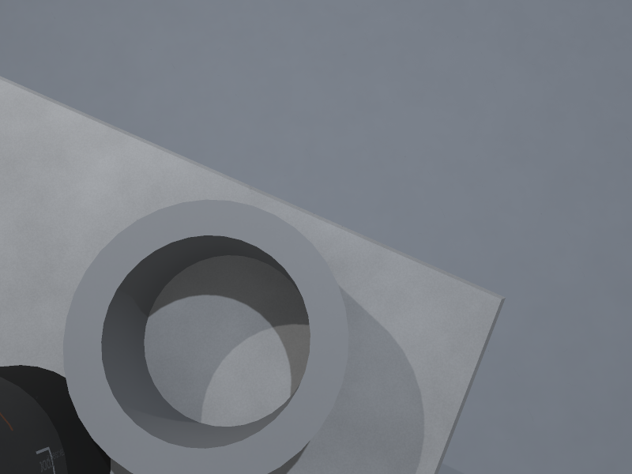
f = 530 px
**Question:** From where the camera sits, does pixel <336, 371> lie nearer than pixel <45, 280>?
A: No
B: Yes
**Answer:** B

**Question:** Say the depth of pixel <38, 368>.
A: 9 in
B: 25 in
C: 15 in
**Answer:** A

**Question:** What distance is pixel <121, 430> from the camera at?
A: 25 in
B: 14 in
C: 7 in
D: 4 in
**Answer:** C

